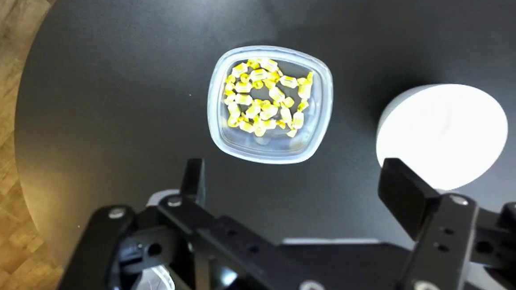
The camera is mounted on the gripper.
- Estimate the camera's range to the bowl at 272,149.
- Roughly 22 in from the viewpoint.
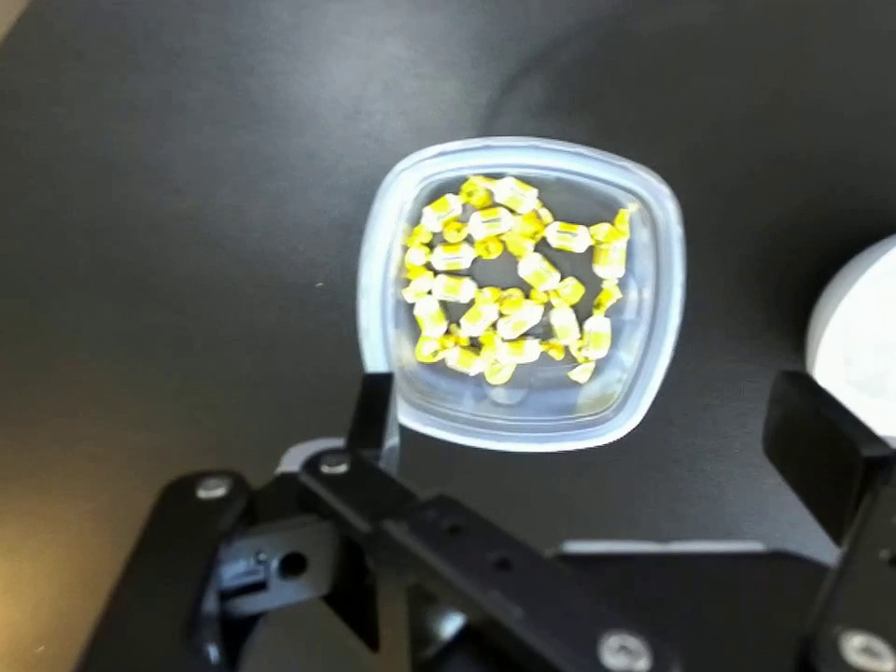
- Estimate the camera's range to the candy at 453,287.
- Roughly 17 in from the viewpoint.
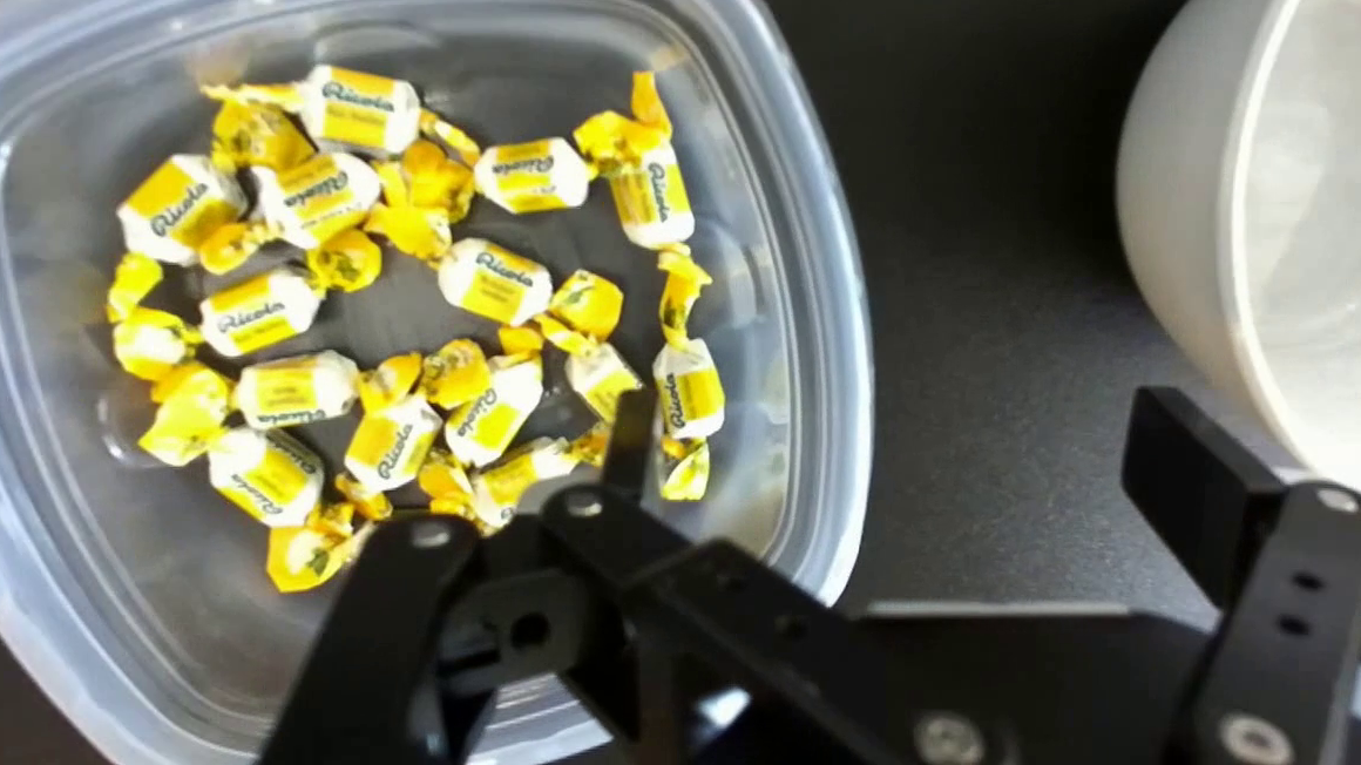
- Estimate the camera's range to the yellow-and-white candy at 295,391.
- Roughly 8 in from the viewpoint.
